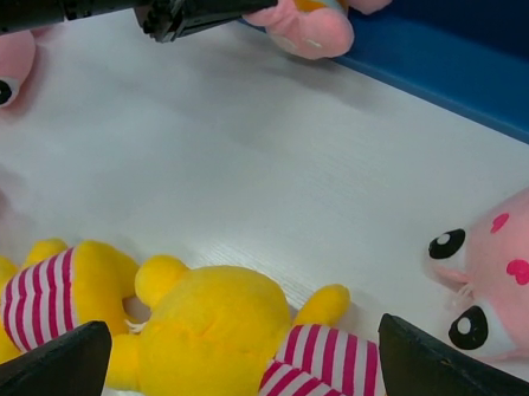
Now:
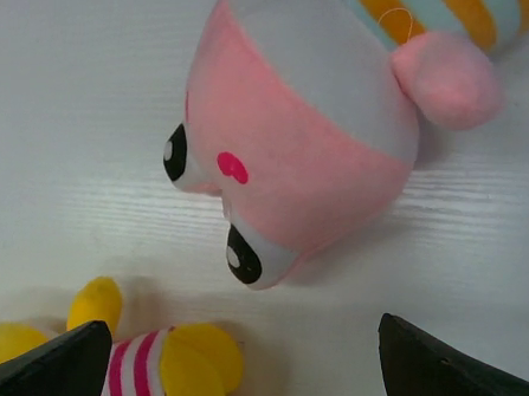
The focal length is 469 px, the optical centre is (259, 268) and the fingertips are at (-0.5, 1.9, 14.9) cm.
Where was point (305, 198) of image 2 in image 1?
out of view
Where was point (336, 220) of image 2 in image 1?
out of view
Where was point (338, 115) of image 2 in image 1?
out of view
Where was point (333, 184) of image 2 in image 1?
out of view
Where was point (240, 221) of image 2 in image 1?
[489, 306]
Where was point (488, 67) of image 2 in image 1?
out of view
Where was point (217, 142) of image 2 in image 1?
[521, 252]
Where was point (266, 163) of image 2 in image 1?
out of view
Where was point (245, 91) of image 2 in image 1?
out of view
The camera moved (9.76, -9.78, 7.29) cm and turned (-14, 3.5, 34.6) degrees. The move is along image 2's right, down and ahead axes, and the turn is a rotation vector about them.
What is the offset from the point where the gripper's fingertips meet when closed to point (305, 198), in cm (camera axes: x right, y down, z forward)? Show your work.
In image 1: out of view, so can't triangulate
Estimated depth ≈ 17.0 cm
Right of the camera = (x − centre x) × depth / focal length = (305 − 259) × 17.0 / 469 = 1.7 cm
Down from the camera = (y − centre y) × depth / focal length = (198 − 268) × 17.0 / 469 = -2.5 cm
From the fingertips = (right, down, depth) − fingertips = (1.7, -2.5, 17.0) − (-0.5, 1.9, 14.9) = (2.2, -4.4, 2.1) cm
Between the fingers? no
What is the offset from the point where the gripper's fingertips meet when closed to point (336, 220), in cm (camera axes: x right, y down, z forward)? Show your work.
In image 1: out of view, so can't triangulate
Estimated depth ≈ 18.0 cm
Right of the camera = (x − centre x) × depth / focal length = (336 − 259) × 18.0 / 469 = 3.0 cm
Down from the camera = (y − centre y) × depth / focal length = (220 − 268) × 18.0 / 469 = -1.8 cm
From the fingertips = (right, down, depth) − fingertips = (3.0, -1.8, 18.0) − (-0.5, 1.9, 14.9) = (3.5, -3.7, 3.1) cm
Between the fingers? no
